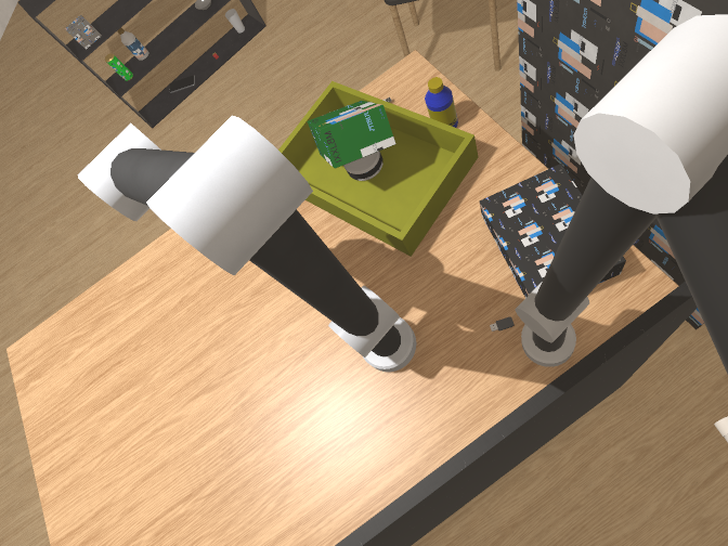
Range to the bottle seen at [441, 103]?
about 0.978 metres
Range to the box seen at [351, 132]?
about 0.916 metres
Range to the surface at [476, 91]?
about 2.148 metres
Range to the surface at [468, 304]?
about 0.896 metres
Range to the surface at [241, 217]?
about 0.329 metres
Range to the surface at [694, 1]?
about 0.800 metres
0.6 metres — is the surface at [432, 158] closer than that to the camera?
no
